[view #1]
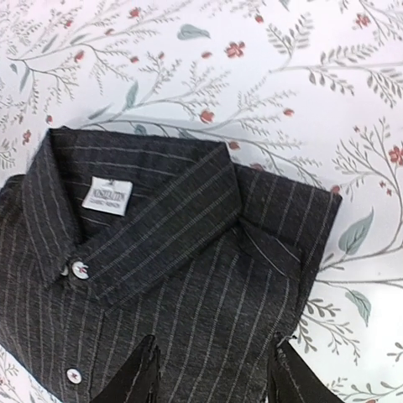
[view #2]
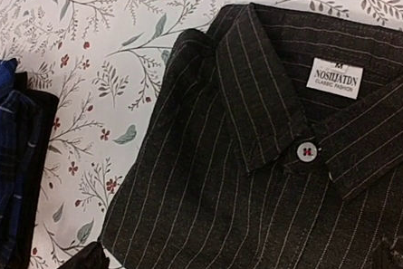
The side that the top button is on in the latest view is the right.
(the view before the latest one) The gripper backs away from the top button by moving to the right.
